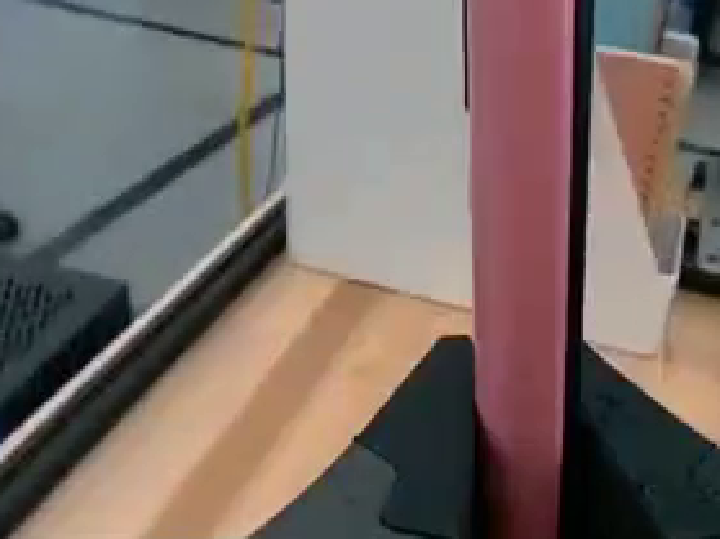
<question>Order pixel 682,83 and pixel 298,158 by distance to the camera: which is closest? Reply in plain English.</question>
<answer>Looks like pixel 682,83.</answer>
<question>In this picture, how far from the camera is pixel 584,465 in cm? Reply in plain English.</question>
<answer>Its depth is about 8.2 cm.</answer>
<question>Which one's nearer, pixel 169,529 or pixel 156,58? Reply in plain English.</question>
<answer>It's pixel 169,529.</answer>
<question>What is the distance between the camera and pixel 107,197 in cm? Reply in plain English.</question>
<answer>193.4 cm or so.</answer>
